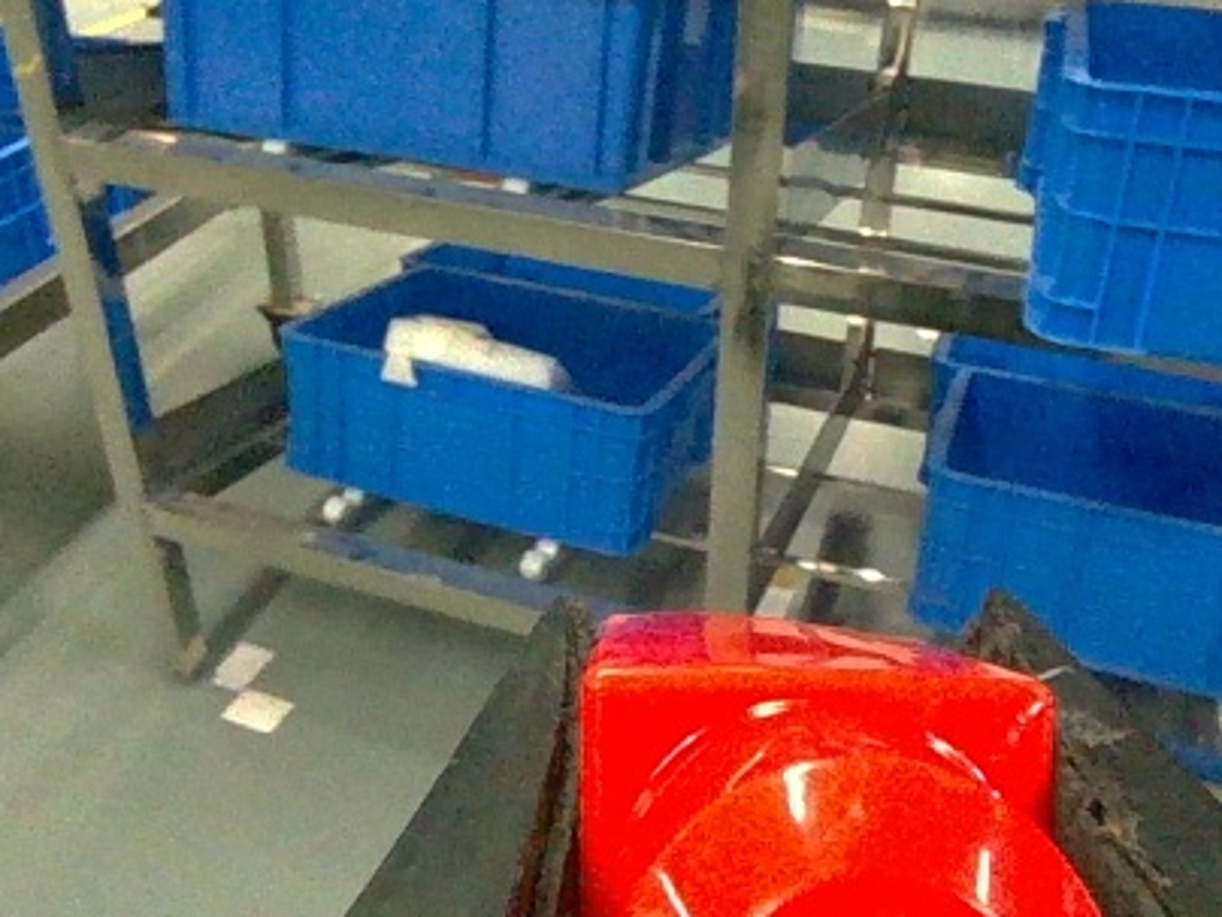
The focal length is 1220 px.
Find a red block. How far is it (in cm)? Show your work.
Location: (827, 870)
Edge pixels: (582, 836), (1048, 836)
Span in pixels = 1048 - 582 = 466 px
True span ≈ 2.7 cm
Depth = focal length · true span / span in pixels = 1220 · 2.7 / 466 = 7.1 cm
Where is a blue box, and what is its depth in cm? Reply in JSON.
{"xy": [579, 467], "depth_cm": 122.5}
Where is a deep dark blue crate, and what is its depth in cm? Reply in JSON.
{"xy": [567, 74], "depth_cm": 97.3}
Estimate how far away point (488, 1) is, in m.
0.972
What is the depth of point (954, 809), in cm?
6.8
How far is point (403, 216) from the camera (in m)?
1.000
